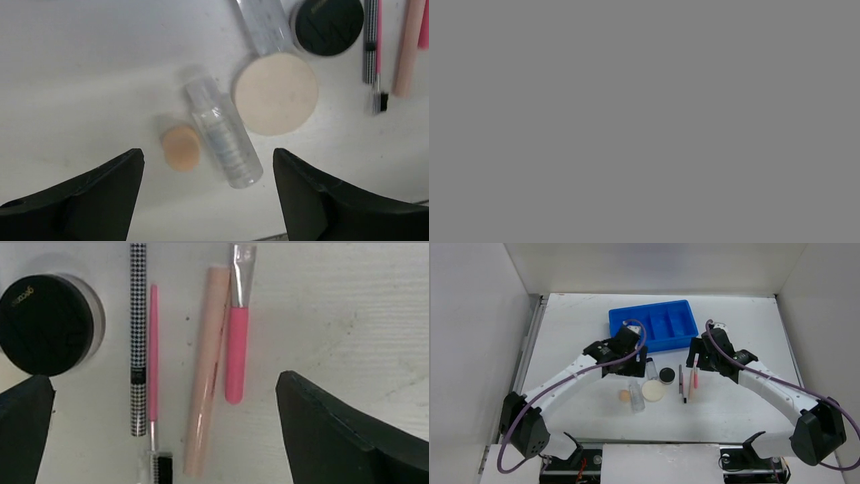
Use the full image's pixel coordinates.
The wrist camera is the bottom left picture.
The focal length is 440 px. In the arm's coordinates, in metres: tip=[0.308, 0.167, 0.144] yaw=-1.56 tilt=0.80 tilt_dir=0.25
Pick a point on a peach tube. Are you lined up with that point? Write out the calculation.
Peach tube: pixel (206, 370)
Where the gripper would land if lowered straight down: (219, 337)
Offset right in the picture ~ -0.007 m
Offset up in the picture ~ -0.020 m
Picture right, in the arm's axes = (cos(yaw), sin(yaw)) = (cos(-1.56), sin(-1.56)) = (0.011, -1.000)
Picture up, in the arm's axes = (-sin(yaw), cos(yaw)) = (1.000, 0.011)
Move = offset right * picture right + offset up * picture up = -0.007 * (0.011, -1.000) + (-0.020) * (1.000, 0.011) = (-0.020, 0.007) m
Goal = tip + move = (0.308, 0.167) + (-0.020, 0.007) = (0.288, 0.174) m
Distance to move = sqrt((-0.020)**2 + 0.007**2) = 0.021 m
Lined up (within 0.02 m)? 0.021 >= 0.02, so no
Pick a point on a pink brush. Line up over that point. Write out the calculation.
Pink brush: pixel (239, 310)
Where the gripper would land if lowered straight down: (219, 337)
Offset right in the picture ~ 0.012 m
Offset up in the picture ~ 0.016 m
Picture right, in the arm's axes = (cos(yaw), sin(yaw)) = (cos(-1.56), sin(-1.56)) = (0.011, -1.000)
Picture up, in the arm's axes = (-sin(yaw), cos(yaw)) = (1.000, 0.011)
Move = offset right * picture right + offset up * picture up = 0.012 * (0.011, -1.000) + 0.016 * (1.000, 0.011) = (0.016, -0.012) m
Goal = tip + move = (0.308, 0.167) + (0.016, -0.012) = (0.324, 0.155) m
Distance to move = sqrt(0.016**2 + (-0.012)**2) = 0.02000 m
Lined up before the move (within 0.02 m)? 0.02000 >= 0.02, so no
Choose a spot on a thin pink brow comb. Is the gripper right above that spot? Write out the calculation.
Thin pink brow comb: pixel (151, 343)
Where the gripper would land if lowered straight down: (219, 337)
Offset right in the picture ~ -0.042 m
Offset up in the picture ~ -0.006 m
Picture right, in the arm's axes = (cos(yaw), sin(yaw)) = (cos(-1.56), sin(-1.56)) = (0.011, -1.000)
Picture up, in the arm's axes = (-sin(yaw), cos(yaw)) = (1.000, 0.011)
Move = offset right * picture right + offset up * picture up = -0.042 * (0.011, -1.000) + (-0.006) * (1.000, 0.011) = (-0.006, 0.042) m
Goal = tip + move = (0.308, 0.167) + (-0.006, 0.042) = (0.302, 0.209) m
Distance to move = sqrt((-0.006)**2 + 0.042**2) = 0.042 m
Lined up (within 0.02 m)? 0.042 >= 0.02, so no
